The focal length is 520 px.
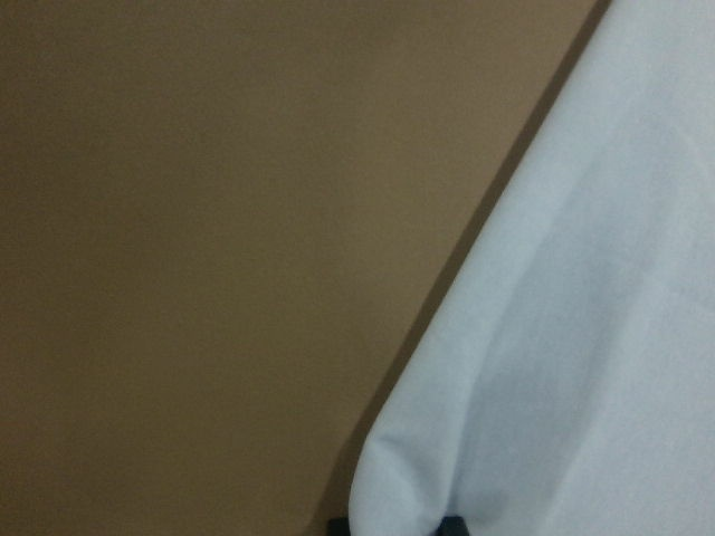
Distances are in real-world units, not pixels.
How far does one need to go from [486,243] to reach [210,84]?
0.333 feet

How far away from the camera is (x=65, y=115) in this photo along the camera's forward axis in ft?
0.543

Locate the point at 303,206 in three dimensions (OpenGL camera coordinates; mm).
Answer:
(-17, 20, -163)

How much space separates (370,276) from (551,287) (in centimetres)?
5.5

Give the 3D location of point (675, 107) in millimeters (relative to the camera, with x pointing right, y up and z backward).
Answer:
(102, 52, -166)

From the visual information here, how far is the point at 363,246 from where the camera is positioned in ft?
0.529

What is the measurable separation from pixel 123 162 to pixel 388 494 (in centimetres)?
12.9

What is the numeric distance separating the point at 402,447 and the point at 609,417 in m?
0.062

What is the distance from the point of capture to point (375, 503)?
0.489 ft

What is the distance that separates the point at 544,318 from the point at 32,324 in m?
0.156

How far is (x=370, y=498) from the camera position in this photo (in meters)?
0.149

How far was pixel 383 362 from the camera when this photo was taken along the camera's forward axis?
15.7 centimetres

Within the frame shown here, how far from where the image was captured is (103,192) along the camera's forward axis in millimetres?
163

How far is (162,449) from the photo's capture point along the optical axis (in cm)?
15.4

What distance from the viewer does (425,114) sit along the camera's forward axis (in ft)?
0.546

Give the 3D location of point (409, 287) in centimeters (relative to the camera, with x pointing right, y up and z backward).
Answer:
(1.6, -0.5, -16.0)

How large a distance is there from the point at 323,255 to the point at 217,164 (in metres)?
0.044

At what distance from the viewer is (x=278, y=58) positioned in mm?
168
